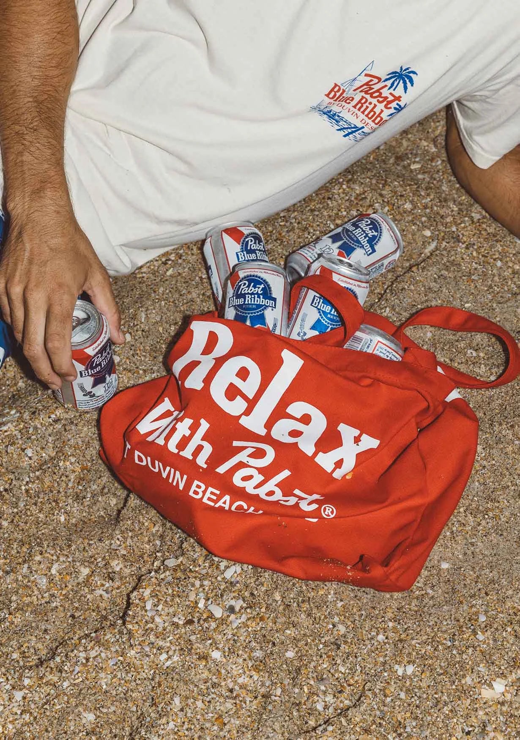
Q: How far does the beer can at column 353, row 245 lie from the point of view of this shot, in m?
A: The range from the camera to the beer can at column 353, row 245 is 1.077 metres.
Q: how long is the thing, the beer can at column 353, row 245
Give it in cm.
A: The length of the beer can at column 353, row 245 is about 12.4 centimetres.
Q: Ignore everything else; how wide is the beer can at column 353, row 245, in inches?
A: The real width of the beer can at column 353, row 245 is roughly 2.5 inches.
